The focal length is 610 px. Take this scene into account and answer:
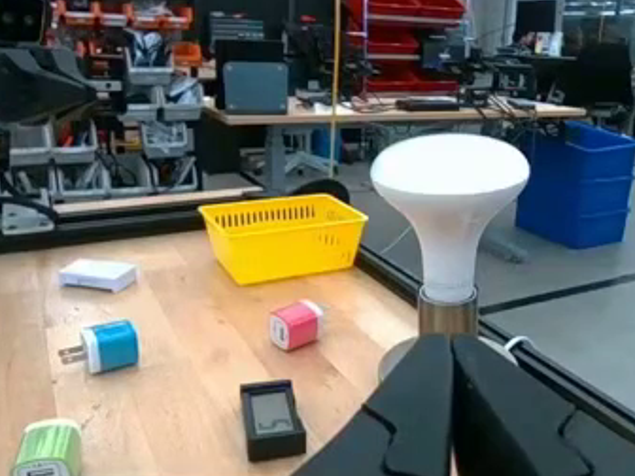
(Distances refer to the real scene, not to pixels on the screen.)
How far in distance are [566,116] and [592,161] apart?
0.984 ft

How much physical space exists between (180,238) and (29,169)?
172.4 centimetres

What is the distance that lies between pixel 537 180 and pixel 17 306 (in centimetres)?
308.6

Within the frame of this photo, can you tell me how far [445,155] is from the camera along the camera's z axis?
360mm

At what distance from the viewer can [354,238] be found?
64.3 cm

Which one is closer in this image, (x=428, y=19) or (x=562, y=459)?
(x=562, y=459)

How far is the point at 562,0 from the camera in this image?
4903 millimetres

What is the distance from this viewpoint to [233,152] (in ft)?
13.786

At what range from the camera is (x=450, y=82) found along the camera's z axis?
3796 mm

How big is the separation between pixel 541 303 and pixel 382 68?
238.0 centimetres

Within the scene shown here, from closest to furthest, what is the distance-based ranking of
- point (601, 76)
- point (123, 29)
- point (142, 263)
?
point (142, 263) → point (123, 29) → point (601, 76)

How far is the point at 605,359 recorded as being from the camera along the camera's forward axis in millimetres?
2052

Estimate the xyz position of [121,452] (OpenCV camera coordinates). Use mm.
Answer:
(-115, 128, 375)

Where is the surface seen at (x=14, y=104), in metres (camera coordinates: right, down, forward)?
(-0.250, -0.111, 0.541)

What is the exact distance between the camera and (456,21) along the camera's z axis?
15.541 feet

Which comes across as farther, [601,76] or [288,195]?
[601,76]

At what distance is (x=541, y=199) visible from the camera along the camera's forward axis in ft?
10.722

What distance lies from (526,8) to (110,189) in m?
3.662

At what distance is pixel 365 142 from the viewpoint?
15.239ft

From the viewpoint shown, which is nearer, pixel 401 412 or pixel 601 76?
pixel 401 412

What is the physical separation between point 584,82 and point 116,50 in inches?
135.10

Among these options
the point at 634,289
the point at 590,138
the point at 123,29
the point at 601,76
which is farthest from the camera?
the point at 601,76

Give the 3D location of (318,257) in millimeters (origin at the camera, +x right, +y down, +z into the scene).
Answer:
(3, 21, 635)
